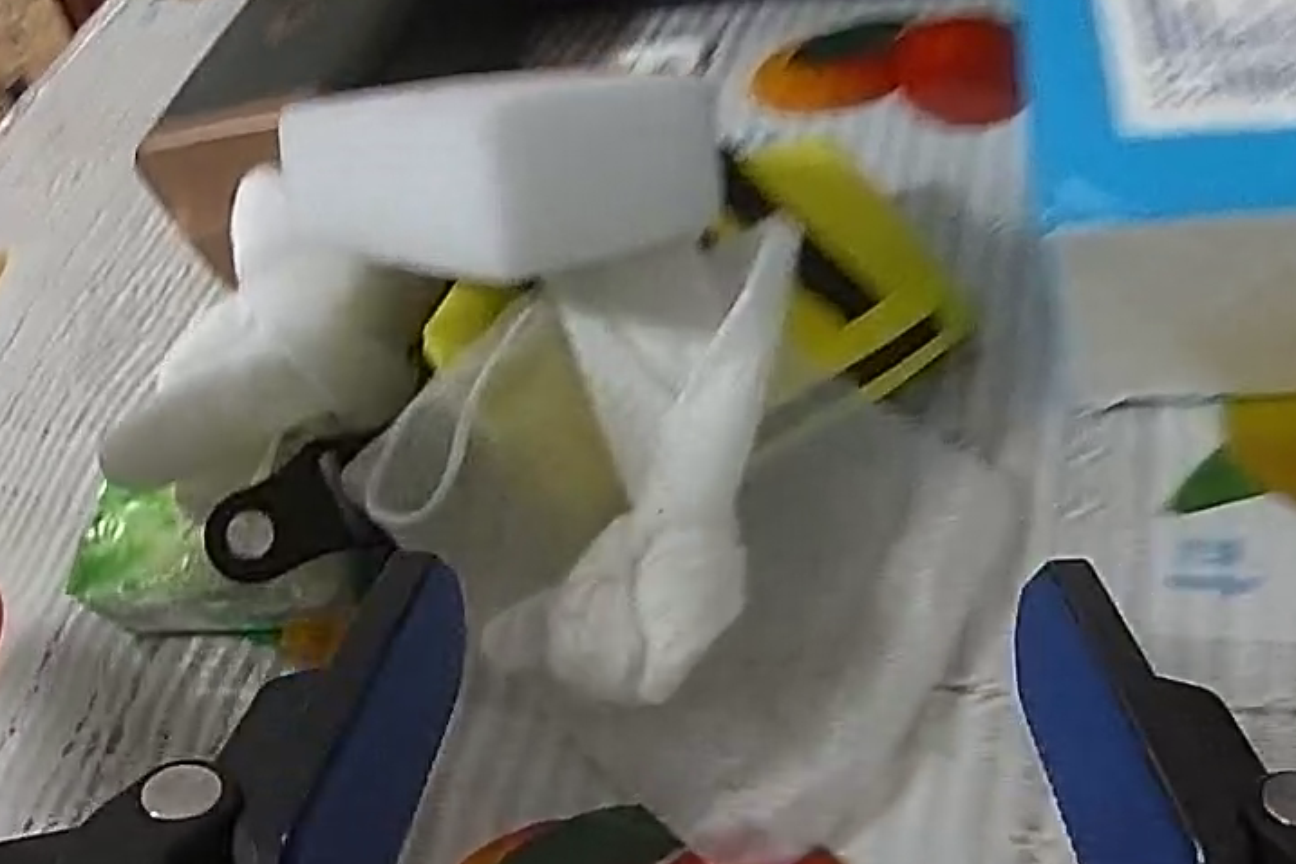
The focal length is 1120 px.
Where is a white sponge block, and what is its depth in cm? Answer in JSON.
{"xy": [488, 176], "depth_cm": 17.6}
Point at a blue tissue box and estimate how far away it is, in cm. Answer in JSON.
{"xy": [1271, 199], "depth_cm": 17.6}
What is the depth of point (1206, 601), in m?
0.188
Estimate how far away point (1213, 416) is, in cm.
21.4
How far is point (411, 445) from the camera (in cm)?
19.9
